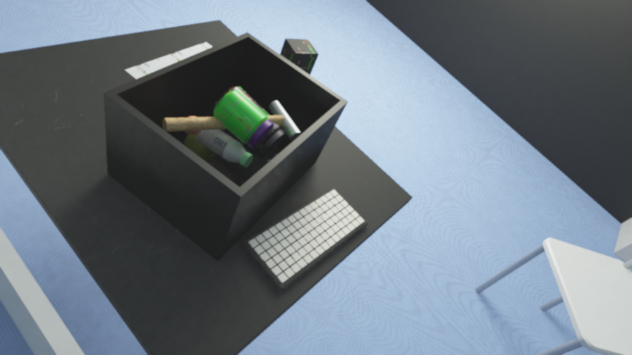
Measure the straight-line distance from the spot at 124,148 to the bottle at 224,146. Answer in inches. Roughly is fine.
Around 7 inches.

Estimate the true distance between the spot at 22,83 and the hammer at 216,124. Answer in inches. Roughly is fine.
It's about 20 inches.

How far is the spot at 137,70 located from the jar at 242,118 (inches)? Roughly is fine.
Close to 19 inches.

Answer this for the image: the bottle at 224,146 closer to the camera than the spot at 369,258? Write 1 for yes and 0 for no.
1

What is the distance between the camera and the jar at 242,118 (inches)? Roughly is fine.
The jar at 242,118 sits about 29 inches away.

